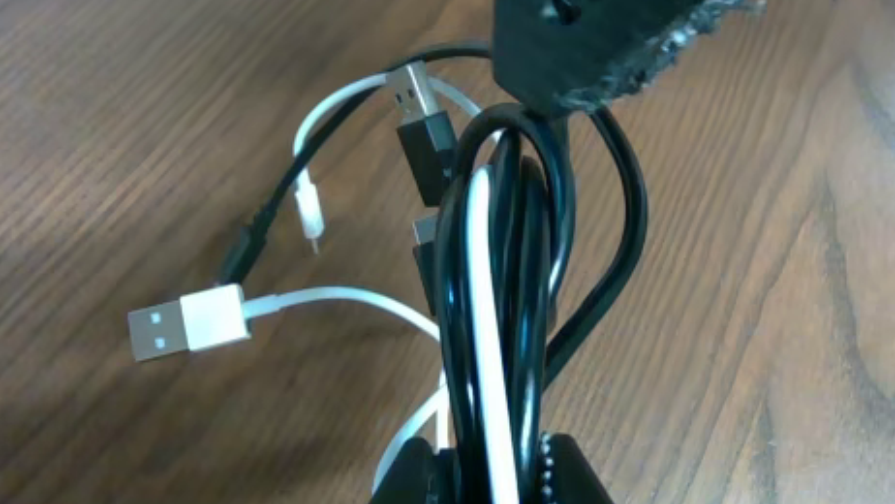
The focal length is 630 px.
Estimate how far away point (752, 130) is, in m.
0.305
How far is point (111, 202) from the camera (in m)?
0.257
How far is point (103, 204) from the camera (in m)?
0.256
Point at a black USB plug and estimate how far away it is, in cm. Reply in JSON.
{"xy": [425, 132], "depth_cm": 14.5}
